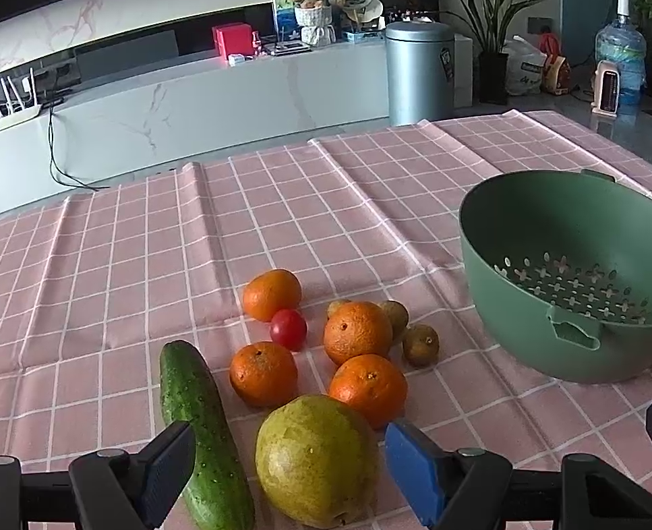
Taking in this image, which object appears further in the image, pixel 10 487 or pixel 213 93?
pixel 213 93

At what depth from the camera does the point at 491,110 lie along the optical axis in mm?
1986

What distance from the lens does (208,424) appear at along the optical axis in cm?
26.5

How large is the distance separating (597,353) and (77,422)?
33.9 cm

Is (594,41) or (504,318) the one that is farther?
(594,41)

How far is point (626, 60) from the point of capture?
6.577 ft

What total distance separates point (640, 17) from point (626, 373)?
2.810 m

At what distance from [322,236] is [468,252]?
197 mm

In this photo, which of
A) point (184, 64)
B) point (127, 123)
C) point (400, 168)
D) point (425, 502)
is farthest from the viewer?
point (184, 64)

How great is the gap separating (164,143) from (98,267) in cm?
136.6

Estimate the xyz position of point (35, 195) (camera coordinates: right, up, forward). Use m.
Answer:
(-1.056, 0.278, 1.617)

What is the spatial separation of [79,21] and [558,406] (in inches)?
76.97

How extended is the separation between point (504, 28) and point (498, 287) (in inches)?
82.19

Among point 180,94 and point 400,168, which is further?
point 180,94

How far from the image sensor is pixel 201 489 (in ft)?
0.755

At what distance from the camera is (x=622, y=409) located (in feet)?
0.939

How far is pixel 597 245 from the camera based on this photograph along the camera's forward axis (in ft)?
1.296

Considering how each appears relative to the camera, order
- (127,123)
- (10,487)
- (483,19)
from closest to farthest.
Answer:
(10,487) < (127,123) < (483,19)

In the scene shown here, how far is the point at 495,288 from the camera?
11.25 inches

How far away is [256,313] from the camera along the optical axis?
366 mm

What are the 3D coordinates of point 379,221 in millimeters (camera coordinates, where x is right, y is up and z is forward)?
(53, 43, 495)

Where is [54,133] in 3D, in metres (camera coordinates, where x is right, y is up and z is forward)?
(-0.937, 0.483, 1.538)

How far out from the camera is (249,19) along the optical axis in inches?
72.57
